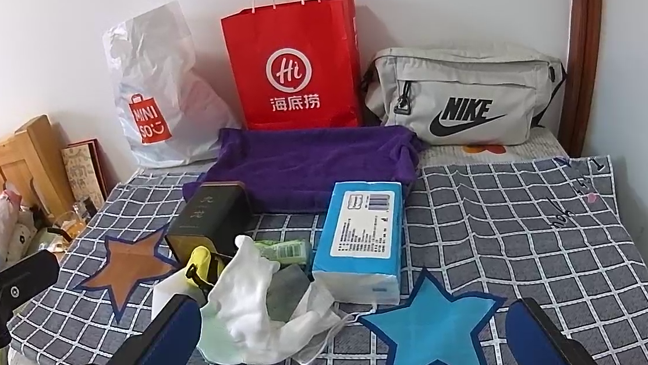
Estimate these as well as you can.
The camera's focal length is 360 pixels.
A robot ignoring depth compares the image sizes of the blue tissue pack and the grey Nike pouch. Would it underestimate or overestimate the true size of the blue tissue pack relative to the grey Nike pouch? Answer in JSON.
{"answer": "overestimate"}
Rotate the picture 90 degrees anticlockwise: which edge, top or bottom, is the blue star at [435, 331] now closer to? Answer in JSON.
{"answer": "top"}
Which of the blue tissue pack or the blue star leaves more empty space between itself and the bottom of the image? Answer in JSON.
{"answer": "the blue tissue pack"}
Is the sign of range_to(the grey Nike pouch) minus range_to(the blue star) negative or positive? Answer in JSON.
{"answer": "positive"}
